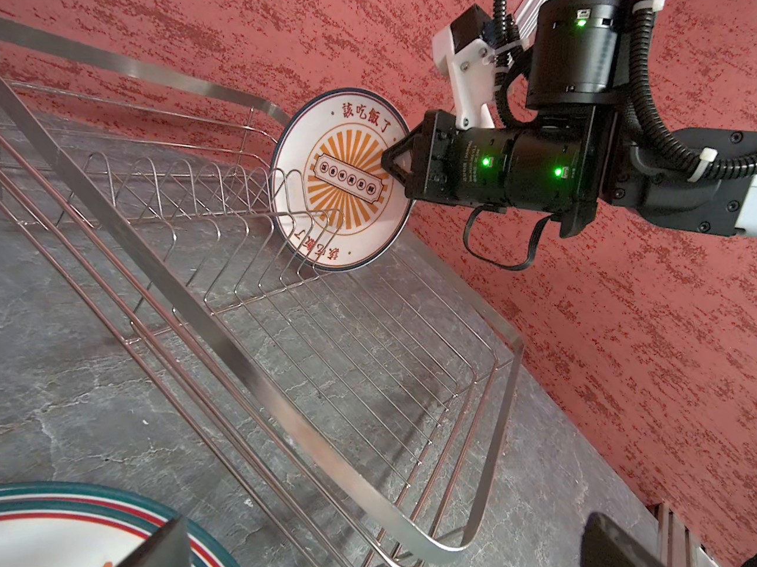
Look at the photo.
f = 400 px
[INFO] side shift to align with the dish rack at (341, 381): 0.039 m to the left.
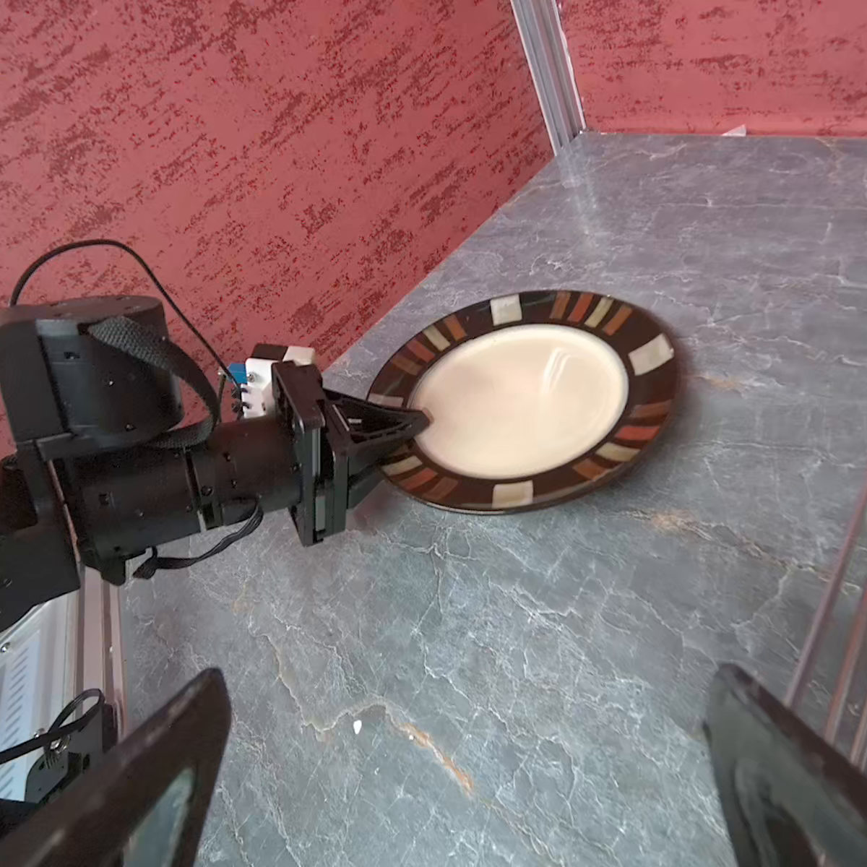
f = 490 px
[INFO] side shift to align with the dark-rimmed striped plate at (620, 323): 0.124 m to the right.
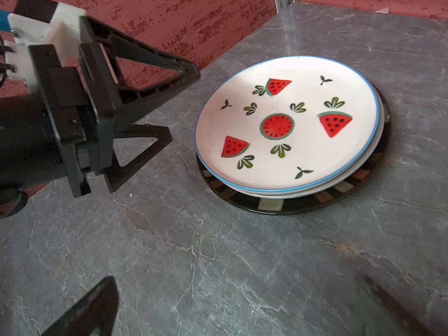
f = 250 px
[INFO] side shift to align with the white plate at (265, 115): 0.047 m to the right.
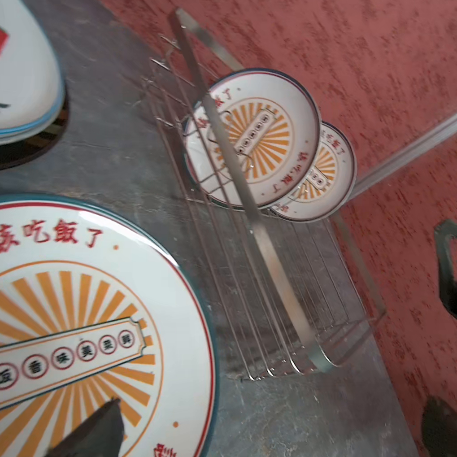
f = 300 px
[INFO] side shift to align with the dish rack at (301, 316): 0.026 m to the right.
